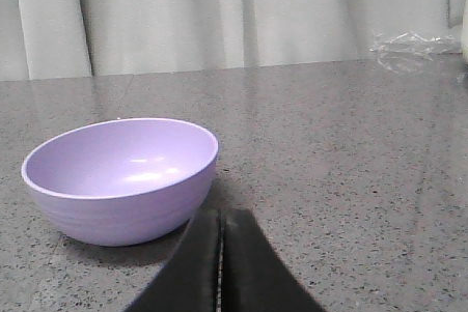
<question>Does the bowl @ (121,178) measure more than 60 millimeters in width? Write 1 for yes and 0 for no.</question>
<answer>1</answer>
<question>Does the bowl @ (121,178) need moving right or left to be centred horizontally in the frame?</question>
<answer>right</answer>
